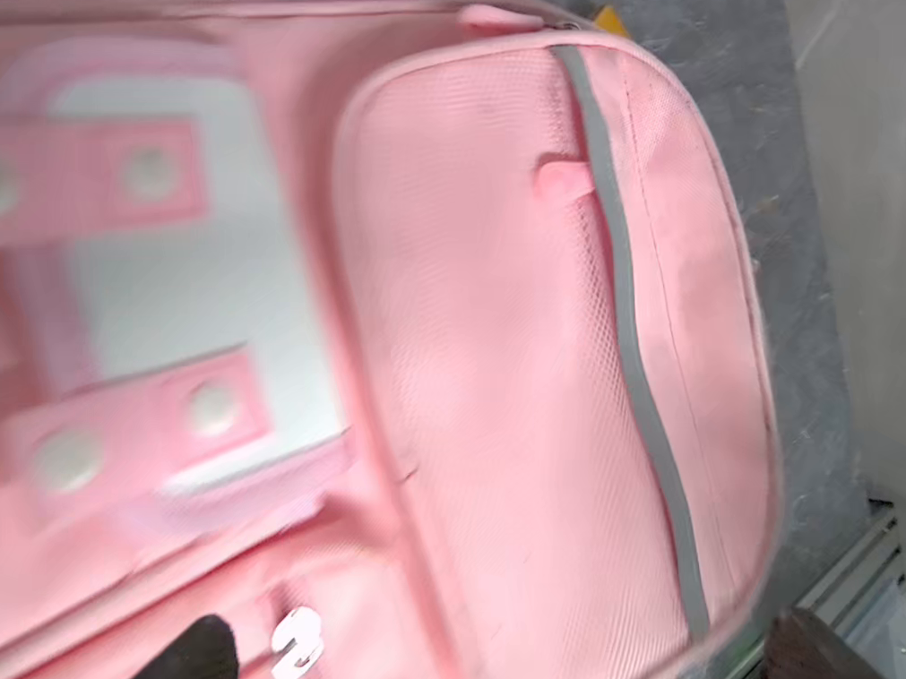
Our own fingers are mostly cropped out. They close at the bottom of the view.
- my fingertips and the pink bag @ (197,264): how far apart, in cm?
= 12.5
